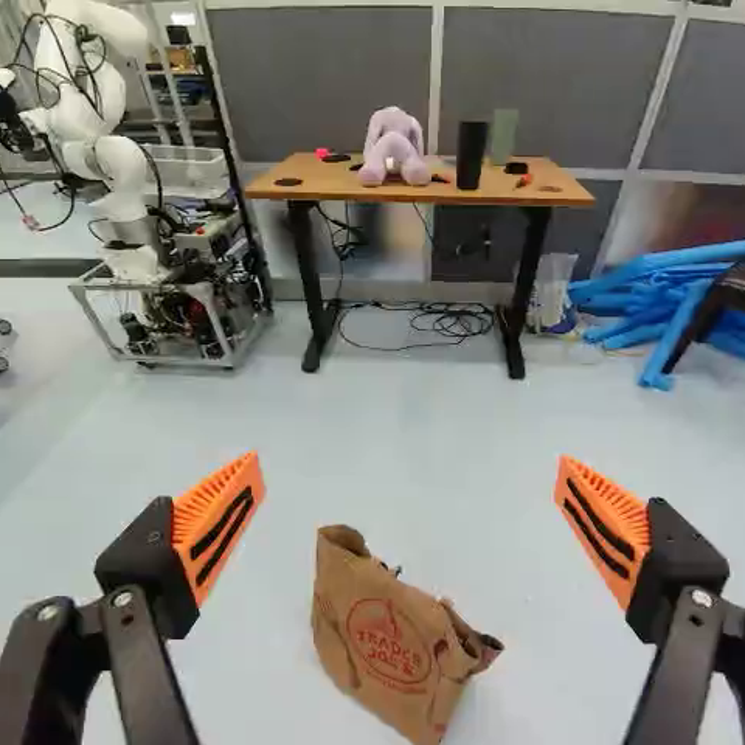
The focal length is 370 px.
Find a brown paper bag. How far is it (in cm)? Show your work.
Pixel: (393, 635)
Opposite edges: (314, 583), (460, 696)
Size in pixels = √((460 - 314)² + (696 - 583)²) = 185 px
Actual size ≈ 32.7 cm
Depth = focal length · actual size / size in pixels = 370 · 32.7 / 185 = 65.4 cm
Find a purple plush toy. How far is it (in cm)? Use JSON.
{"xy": [395, 149], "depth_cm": 113.4}
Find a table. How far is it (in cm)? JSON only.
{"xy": [303, 182], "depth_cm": 121.2}
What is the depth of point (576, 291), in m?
1.838
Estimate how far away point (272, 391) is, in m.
1.494
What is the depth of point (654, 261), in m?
1.549
